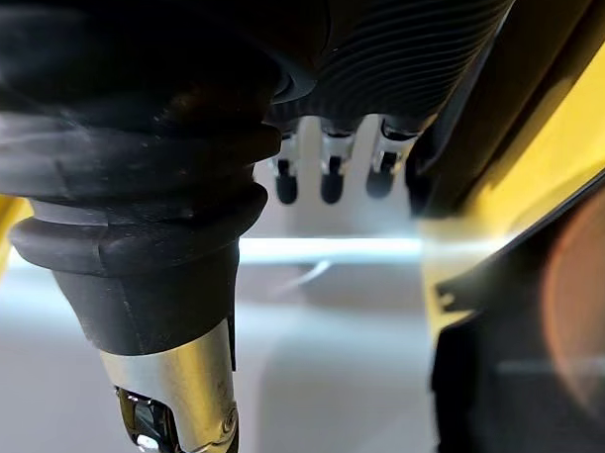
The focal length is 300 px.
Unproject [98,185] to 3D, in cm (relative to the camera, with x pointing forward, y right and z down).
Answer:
(5.1, -3.6, -0.7)

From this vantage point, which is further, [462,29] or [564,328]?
[564,328]

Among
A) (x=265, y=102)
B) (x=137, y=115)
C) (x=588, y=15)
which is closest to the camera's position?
(x=137, y=115)

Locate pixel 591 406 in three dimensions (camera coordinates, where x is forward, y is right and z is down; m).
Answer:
(0.145, 0.141, 0.087)

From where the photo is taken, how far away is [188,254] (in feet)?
0.197

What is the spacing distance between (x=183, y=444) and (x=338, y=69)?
0.374 feet

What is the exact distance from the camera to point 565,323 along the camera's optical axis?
16.5 centimetres

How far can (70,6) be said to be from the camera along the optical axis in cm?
3.8

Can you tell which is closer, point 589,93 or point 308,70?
point 308,70

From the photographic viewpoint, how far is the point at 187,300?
0.216 ft

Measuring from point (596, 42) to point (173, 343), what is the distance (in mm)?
218

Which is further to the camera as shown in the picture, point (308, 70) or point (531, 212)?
point (531, 212)

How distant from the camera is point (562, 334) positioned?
0.546ft

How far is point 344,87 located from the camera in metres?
0.090

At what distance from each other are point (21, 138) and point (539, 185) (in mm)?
240

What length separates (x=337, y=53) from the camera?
0.246 feet

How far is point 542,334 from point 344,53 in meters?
0.198

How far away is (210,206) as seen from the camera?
64 mm

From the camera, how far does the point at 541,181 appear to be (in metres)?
0.188

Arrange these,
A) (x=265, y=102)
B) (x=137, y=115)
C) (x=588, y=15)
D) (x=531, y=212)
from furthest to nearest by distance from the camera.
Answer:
(x=531, y=212) → (x=588, y=15) → (x=265, y=102) → (x=137, y=115)

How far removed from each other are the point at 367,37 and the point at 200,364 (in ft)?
0.299

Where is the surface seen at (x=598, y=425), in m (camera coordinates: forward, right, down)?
(0.138, 0.139, 0.093)

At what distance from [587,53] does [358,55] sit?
0.495ft
